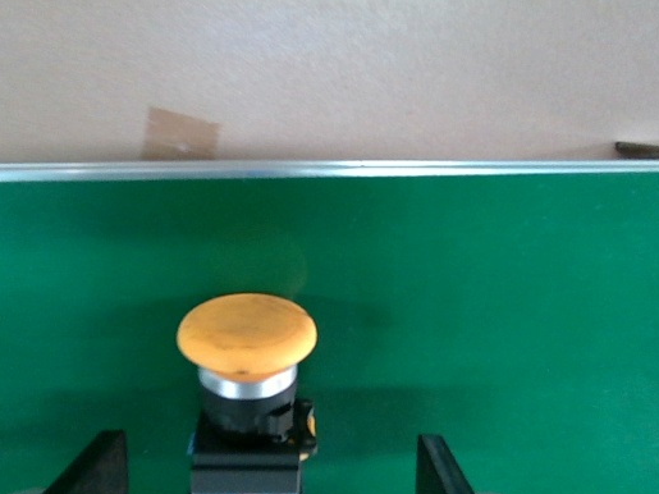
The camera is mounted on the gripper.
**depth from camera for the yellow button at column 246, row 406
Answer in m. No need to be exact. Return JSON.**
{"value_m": 0.14}

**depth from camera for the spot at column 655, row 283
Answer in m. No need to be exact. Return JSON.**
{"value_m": 0.17}

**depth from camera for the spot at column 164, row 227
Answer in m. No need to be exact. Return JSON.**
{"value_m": 0.14}

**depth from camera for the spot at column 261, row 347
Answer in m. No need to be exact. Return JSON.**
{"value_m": 0.13}

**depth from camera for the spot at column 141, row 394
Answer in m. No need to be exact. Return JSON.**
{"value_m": 0.16}

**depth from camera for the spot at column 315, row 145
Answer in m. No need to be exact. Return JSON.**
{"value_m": 0.21}

